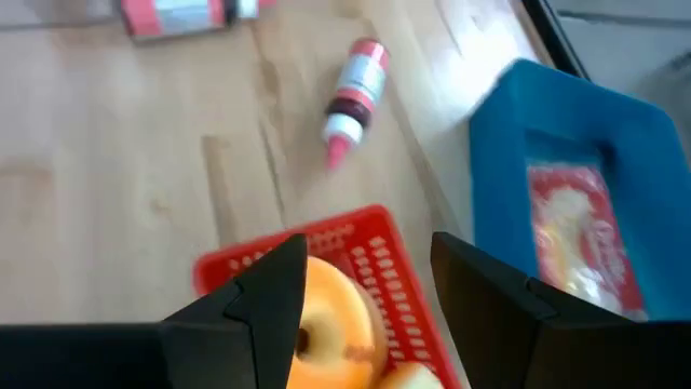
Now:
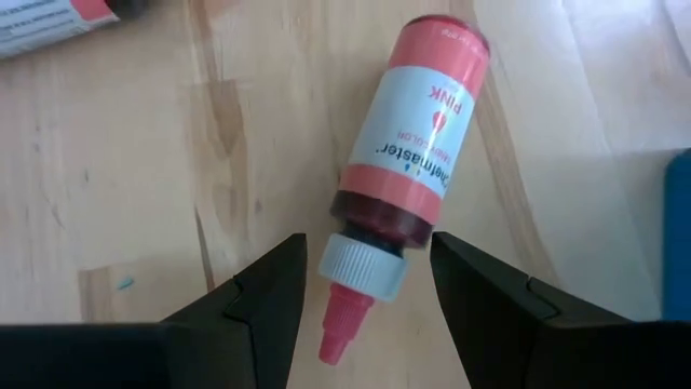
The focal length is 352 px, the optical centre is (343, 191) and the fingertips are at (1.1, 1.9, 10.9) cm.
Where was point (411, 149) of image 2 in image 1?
[361, 82]
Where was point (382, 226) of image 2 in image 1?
[353, 107]
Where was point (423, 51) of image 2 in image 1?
[362, 48]
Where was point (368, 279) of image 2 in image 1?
[349, 127]
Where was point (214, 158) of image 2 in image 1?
[266, 94]
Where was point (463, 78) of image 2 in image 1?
[378, 59]
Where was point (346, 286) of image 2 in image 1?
[339, 131]
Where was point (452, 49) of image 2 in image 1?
[373, 48]
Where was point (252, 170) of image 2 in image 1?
[284, 101]
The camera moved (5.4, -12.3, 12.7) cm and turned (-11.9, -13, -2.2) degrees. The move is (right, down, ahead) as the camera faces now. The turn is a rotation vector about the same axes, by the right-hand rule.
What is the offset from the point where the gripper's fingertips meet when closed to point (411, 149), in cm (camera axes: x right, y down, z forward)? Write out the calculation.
Match in image 1: (361, 82)
Lens distortion: small
Corrected for the turn = (361, 82) rotated by (11.9, 13, 2.2) degrees = (456, -10)
Disparity in y = -10 − 149 = -159 px
Pixels from centre = -10 − 191 = -201 px
Depth = (focal length × move down − pixels from centre × move ahead) / disparity = (352 × (-12.3) − (-201) × 12.7) / (-159) = (-4329.6 − (-2552.7)) / (-159) = -1776.9 / (-159) = 11.2 cm
Right of the camera = (x − centre x) × depth / focal length = (411 − 343) × 11.2 / 352 = 2.2 cm
Down from the camera = (y − centre y) × depth / focal length = (149 − 191) × 11.2 / 352 = -1.3 cm
From the fingertips = (right, down, depth) − fingertips = (2.2, -1.3, 11.2) − (1.1, 1.9, 10.9) = (1.1, -3.2, 0.3) cm
Between the fingers? no
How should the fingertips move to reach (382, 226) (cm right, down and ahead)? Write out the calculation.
Match in image 1: (353, 107)
Lens distortion: small
Corrected for the turn = (353, 107) rotated by (11.9, 13, 2.2) degrees = (444, 22)
Disparity in y = 22 − 226 = -204 px
Pixels from centre = 22 − 191 = -169 px
Depth = (focal length × move down − pixels from centre × move ahead) / disparity = (352 × (-12.3) − (-169) × 12.7) / (-204) = (-4329.6 − (-2146.3)) / (-204) = -2183.3 / (-204) = 10.7 cm
Right of the camera = (x − centre x) × depth / focal length = (382 − 343) × 10.7 / 352 = 1.2 cm
Down from the camera = (y − centre y) × depth / focal length = (226 − 191) × 10.7 / 352 = 1.1 cm
From the fingertips = (right, down, depth) − fingertips = (1.2, 1.1, 10.7) − (1.1, 1.9, 10.9) = (0.1, -0.8, -0.2) cm
Between the fingers? yes
